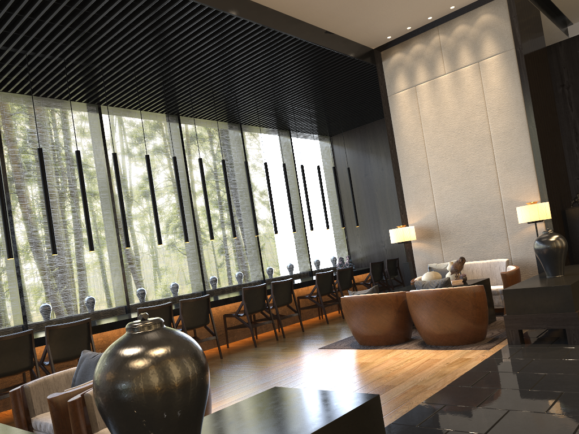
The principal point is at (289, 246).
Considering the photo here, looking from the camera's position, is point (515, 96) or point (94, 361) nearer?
point (94, 361)

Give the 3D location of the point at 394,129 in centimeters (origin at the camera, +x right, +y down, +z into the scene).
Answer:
(164, -183, 778)

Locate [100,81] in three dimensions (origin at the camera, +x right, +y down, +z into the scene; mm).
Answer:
(-2622, -2288, 6938)

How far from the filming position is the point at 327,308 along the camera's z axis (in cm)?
935

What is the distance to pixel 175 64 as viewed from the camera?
22.3ft

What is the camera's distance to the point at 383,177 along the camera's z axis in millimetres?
11388

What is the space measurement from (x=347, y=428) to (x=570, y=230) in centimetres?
615

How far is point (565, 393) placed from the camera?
313 cm

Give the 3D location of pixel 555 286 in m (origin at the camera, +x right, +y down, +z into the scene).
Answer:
(2.32, 0.35, 4.37)

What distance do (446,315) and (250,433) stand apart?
3525mm

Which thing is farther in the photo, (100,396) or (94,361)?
(94,361)

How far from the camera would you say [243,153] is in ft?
32.8

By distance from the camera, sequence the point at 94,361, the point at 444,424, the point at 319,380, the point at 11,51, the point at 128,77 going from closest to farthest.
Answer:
the point at 444,424
the point at 94,361
the point at 319,380
the point at 11,51
the point at 128,77

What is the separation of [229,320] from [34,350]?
10.5 ft

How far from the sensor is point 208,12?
18.1 feet

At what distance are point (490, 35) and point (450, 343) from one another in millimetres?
4315

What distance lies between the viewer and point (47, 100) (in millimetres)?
7278

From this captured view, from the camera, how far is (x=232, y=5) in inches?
222

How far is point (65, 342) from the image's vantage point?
501cm

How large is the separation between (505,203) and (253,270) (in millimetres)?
5046

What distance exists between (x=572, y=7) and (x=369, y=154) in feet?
15.7

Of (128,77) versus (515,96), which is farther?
(128,77)

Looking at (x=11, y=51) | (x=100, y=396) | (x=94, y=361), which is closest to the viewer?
(x=100, y=396)
